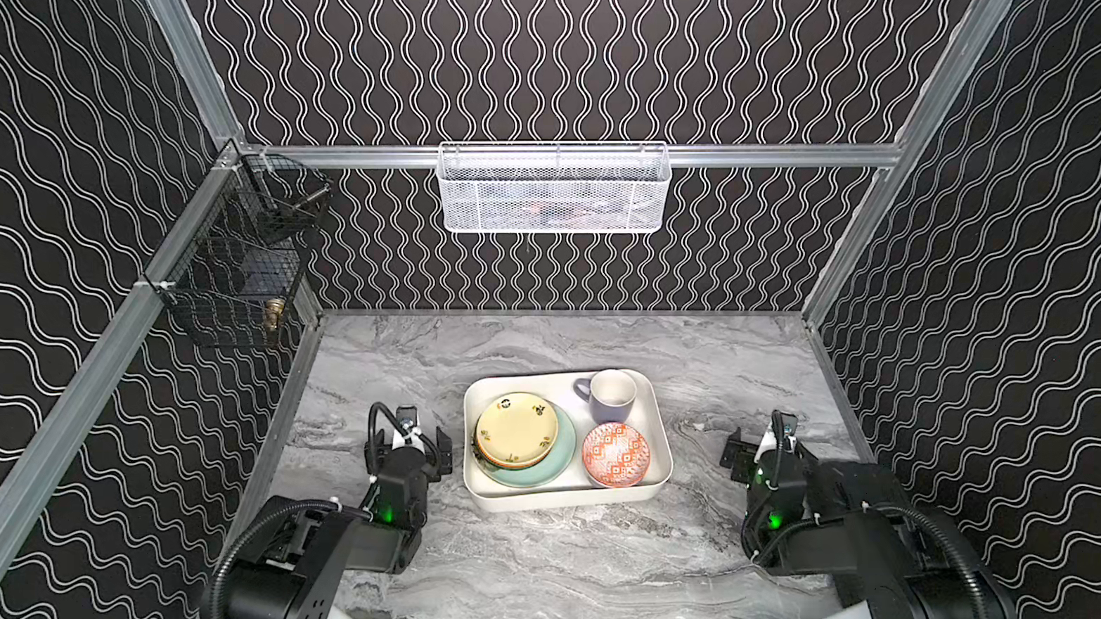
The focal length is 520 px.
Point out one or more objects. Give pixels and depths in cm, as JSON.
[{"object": "red white patterned bowl", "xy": [615, 454], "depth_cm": 94.8}, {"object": "purple mug white inside", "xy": [611, 394], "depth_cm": 105.1}]
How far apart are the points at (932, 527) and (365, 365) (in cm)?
99.4
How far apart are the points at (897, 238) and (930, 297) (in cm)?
15.4
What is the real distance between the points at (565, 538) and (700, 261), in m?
0.671
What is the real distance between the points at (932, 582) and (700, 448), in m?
0.544
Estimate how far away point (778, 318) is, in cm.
122.3
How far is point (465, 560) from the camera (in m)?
0.878
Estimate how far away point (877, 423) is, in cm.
103.4
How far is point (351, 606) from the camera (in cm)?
82.8
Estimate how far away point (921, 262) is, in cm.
91.2
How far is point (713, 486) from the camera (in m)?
0.958
